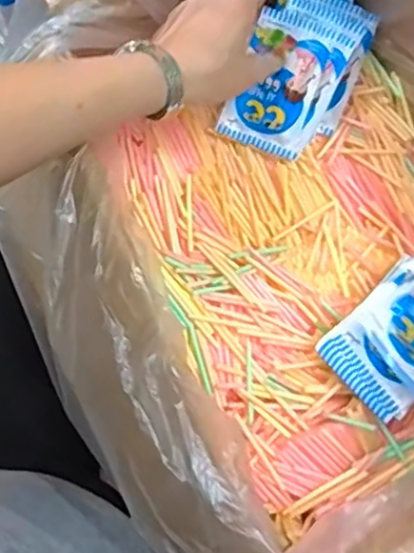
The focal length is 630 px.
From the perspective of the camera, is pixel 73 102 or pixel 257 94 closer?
pixel 73 102

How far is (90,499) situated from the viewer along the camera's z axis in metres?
0.447

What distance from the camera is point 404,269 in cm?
50.1

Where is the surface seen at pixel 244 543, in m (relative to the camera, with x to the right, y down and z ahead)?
(0.017, 0.130, 0.334)

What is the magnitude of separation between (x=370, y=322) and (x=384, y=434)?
0.263 ft

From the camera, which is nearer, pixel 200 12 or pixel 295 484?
pixel 200 12

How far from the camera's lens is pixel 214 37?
15.41 inches

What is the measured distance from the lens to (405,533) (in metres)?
0.402

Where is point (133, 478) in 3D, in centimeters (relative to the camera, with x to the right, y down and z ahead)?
(-4.2, 10.9, 36.3)

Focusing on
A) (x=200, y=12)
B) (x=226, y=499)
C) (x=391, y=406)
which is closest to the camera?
(x=226, y=499)

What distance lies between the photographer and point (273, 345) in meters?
0.494

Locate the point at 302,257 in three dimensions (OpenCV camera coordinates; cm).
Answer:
(7.6, -1.7, 52.6)

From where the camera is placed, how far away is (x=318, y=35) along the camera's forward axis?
0.490m

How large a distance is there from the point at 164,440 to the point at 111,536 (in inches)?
4.56

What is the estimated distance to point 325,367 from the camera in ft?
1.641

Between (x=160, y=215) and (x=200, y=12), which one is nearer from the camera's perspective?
(x=200, y=12)

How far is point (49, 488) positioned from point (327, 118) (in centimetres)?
36.3

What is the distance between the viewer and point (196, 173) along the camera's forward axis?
0.508 m

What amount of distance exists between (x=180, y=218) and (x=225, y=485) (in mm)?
220

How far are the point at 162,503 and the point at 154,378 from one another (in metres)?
0.065

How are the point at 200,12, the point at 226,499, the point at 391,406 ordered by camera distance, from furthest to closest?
the point at 391,406 > the point at 200,12 > the point at 226,499

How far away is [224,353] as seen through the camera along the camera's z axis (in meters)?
0.485

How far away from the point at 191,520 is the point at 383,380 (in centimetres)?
19.5
